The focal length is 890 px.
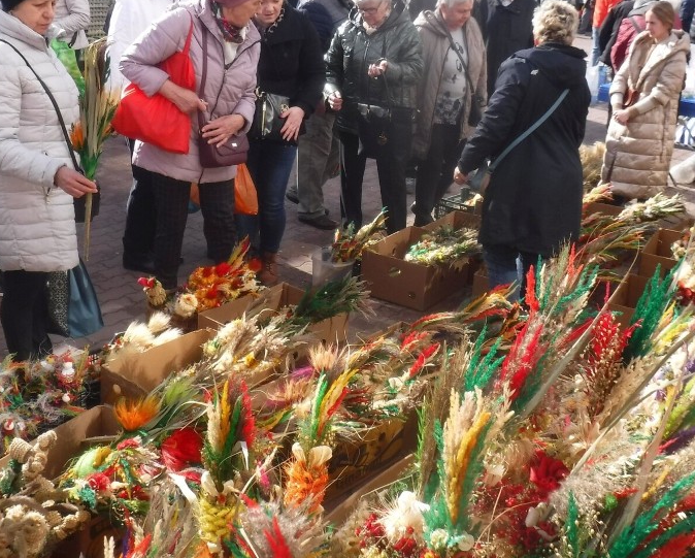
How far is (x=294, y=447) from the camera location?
2.36 metres

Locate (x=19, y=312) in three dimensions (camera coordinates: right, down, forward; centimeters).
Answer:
(-135, 13, 365)

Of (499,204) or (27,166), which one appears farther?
(499,204)

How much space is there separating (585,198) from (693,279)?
208 cm

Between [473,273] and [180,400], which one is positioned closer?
[180,400]

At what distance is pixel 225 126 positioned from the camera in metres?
4.21

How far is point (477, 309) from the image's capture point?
3.85 m

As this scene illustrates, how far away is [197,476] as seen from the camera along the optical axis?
2545 millimetres

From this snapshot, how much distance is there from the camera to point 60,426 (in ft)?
9.37

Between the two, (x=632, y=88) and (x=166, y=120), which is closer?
(x=166, y=120)

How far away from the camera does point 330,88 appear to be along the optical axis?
18.4 feet

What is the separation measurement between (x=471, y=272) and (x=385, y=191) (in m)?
0.84

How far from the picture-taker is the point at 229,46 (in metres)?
4.18

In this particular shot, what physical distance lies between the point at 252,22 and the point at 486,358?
9.09 ft

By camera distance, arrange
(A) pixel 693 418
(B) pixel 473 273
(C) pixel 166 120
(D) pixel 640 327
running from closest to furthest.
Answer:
(A) pixel 693 418, (D) pixel 640 327, (C) pixel 166 120, (B) pixel 473 273

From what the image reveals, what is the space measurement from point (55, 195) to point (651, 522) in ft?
8.63

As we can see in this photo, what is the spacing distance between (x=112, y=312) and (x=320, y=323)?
1.47 meters

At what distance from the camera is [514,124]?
409cm

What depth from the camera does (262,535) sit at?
5.52 feet

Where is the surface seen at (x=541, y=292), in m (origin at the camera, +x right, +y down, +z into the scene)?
(0.63, 0.04, 2.86)

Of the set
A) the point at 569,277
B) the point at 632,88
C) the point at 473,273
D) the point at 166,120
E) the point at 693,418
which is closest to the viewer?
the point at 693,418

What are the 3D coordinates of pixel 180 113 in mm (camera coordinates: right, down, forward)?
(-779, -772, 4149)

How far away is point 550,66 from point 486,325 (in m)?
1.25
